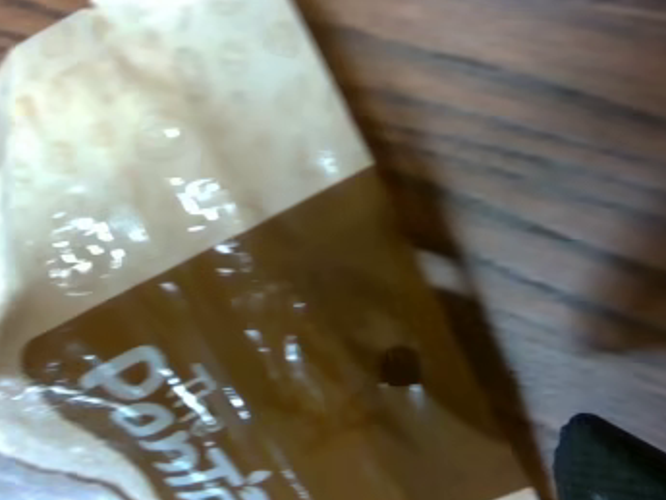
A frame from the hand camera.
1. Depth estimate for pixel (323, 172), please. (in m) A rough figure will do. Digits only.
0.11
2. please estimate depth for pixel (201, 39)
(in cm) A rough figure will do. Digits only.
10
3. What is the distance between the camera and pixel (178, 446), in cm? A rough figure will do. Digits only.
12
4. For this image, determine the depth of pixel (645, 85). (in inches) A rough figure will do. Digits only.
4
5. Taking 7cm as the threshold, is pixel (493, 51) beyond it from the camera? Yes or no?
yes
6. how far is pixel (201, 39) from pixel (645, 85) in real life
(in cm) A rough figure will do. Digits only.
7
